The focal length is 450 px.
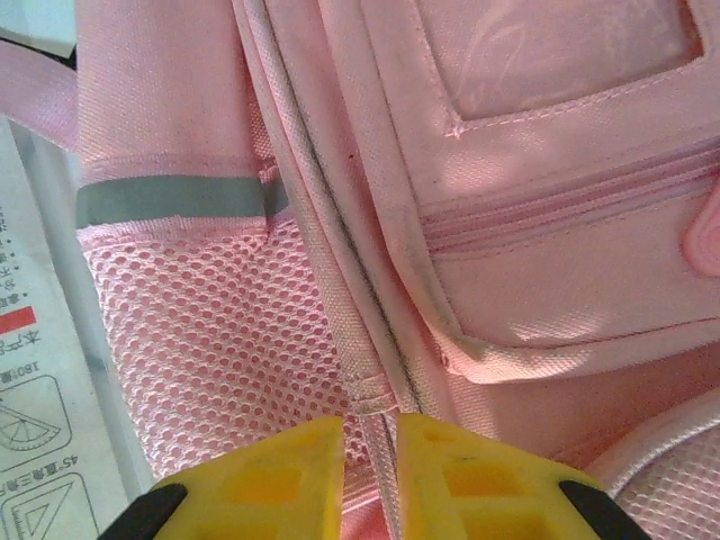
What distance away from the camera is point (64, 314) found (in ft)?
0.488

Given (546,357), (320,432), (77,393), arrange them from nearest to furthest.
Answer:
(320,432)
(546,357)
(77,393)

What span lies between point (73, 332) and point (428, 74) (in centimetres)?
13.8

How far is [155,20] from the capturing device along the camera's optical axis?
0.111 m

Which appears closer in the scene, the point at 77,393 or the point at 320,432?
the point at 320,432

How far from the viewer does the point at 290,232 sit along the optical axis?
118 mm

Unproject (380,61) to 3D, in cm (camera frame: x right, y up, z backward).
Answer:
(0.5, 5.3, -11.0)

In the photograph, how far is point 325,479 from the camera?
0.213ft

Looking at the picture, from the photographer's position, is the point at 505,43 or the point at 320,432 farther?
the point at 505,43

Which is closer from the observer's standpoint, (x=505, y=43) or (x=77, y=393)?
(x=505, y=43)

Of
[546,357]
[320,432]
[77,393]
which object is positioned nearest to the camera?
[320,432]

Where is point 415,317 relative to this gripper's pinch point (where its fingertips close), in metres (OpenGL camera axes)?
(0.012, 0.024, -0.017)

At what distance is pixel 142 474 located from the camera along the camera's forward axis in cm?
14.5

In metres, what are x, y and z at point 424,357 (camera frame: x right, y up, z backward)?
(0.016, -0.020, -0.109)

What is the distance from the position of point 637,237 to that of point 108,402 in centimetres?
16.5

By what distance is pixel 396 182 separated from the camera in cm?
10.9

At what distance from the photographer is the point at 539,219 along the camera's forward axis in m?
0.109

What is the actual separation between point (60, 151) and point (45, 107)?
18mm

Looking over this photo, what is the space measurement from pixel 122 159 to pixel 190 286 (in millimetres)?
35

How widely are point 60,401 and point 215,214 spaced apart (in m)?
0.091

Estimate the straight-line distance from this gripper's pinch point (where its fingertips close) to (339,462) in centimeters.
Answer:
1.4

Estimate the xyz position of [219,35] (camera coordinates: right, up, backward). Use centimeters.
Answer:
(-3.7, 6.3, -11.5)

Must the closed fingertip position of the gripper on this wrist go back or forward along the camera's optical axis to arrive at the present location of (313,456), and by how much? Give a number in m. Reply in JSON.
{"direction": "back", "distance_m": 0.021}

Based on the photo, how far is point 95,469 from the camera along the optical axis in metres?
0.142

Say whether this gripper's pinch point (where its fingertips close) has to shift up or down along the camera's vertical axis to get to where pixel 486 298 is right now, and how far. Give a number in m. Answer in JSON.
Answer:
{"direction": "up", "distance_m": 0.029}

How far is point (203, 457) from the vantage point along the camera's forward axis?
0.342 feet

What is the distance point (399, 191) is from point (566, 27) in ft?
0.199
